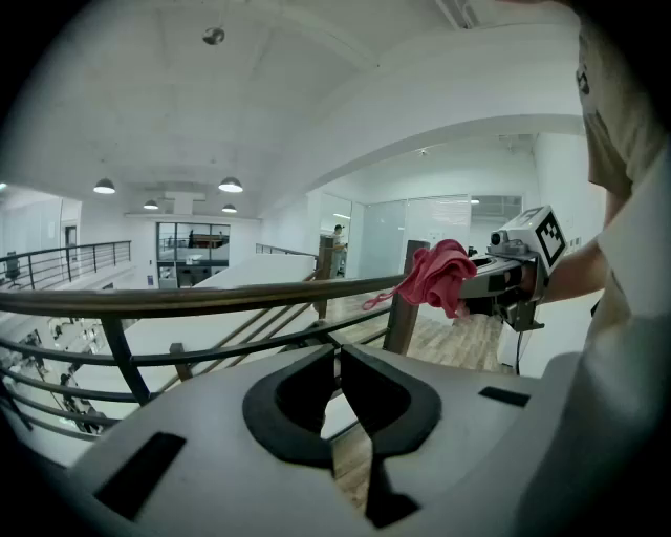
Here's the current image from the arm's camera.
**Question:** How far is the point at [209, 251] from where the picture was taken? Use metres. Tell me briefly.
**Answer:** Its depth is about 6.28 meters.

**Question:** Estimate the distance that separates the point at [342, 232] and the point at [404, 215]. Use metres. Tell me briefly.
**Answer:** 1.70 meters

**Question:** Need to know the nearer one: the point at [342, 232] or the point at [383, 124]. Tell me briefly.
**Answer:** The point at [383, 124] is nearer.

